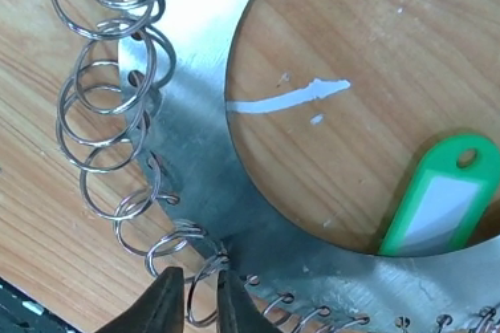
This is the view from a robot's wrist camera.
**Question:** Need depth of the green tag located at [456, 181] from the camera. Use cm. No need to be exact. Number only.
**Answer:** 13

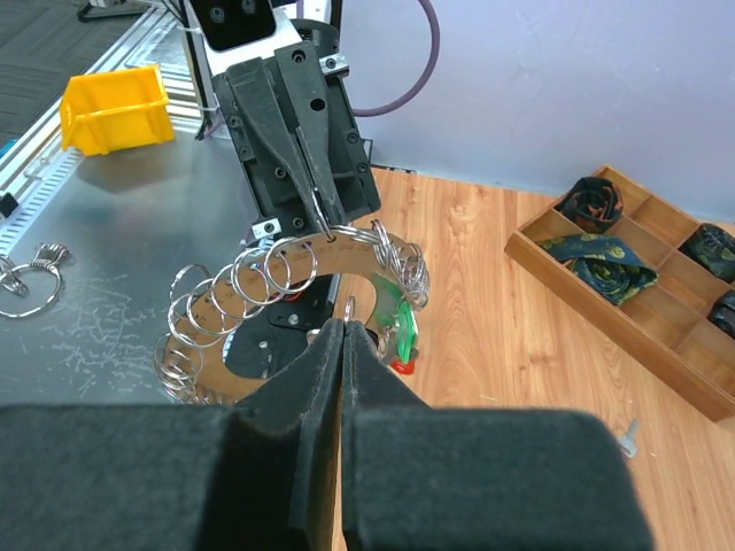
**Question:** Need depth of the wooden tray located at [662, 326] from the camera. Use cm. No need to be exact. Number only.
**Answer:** 63

